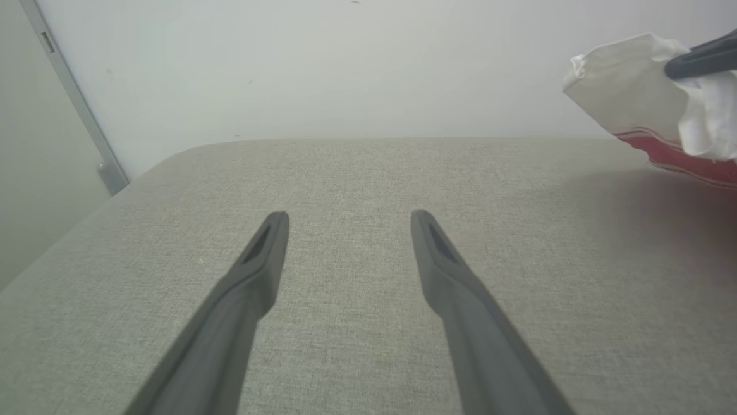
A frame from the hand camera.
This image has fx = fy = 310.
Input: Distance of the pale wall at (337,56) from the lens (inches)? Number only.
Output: 20.7
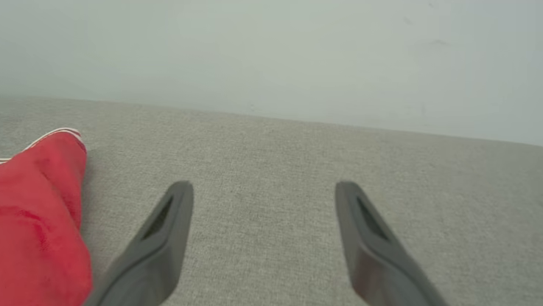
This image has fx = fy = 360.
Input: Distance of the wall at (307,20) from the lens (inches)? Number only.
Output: 20.9
